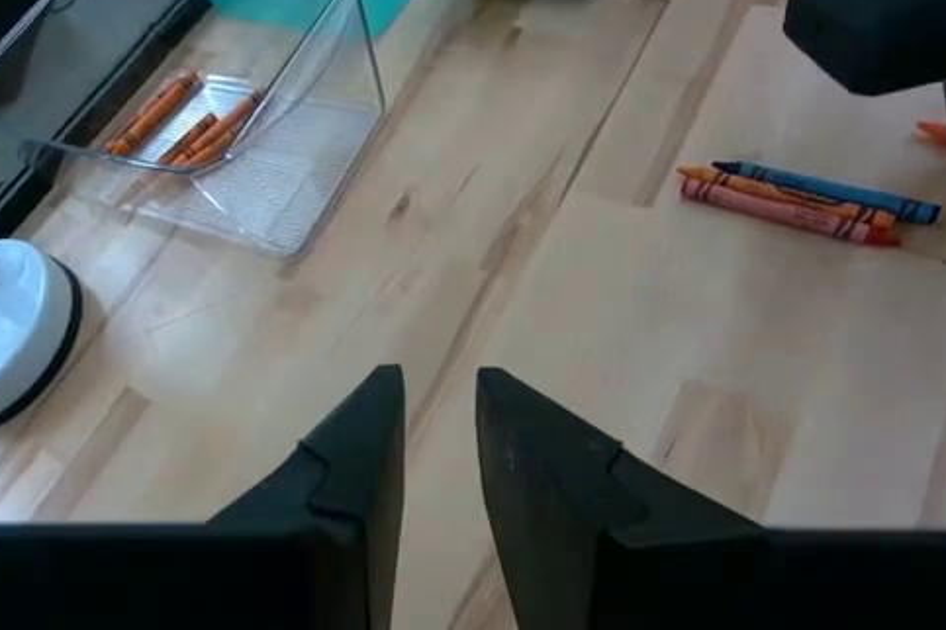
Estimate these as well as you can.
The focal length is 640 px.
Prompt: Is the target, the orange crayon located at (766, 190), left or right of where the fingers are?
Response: right

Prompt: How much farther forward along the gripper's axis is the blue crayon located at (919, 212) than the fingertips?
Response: 6.7 in

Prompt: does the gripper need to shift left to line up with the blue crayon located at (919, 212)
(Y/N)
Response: N

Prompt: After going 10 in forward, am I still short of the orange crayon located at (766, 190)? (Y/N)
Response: N

